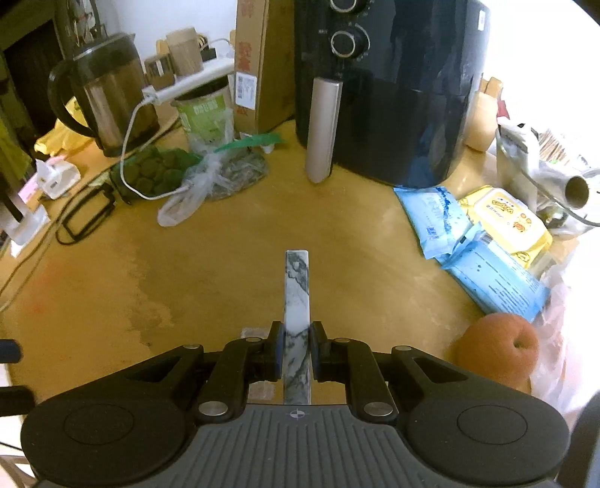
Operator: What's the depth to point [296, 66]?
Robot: About 12.9in.
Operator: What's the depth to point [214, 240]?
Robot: About 12.9in.
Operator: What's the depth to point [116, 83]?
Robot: About 15.0in.
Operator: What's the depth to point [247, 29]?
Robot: About 11.1in.
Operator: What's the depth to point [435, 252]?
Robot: About 11.0in.
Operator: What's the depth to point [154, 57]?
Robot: About 11.3in.
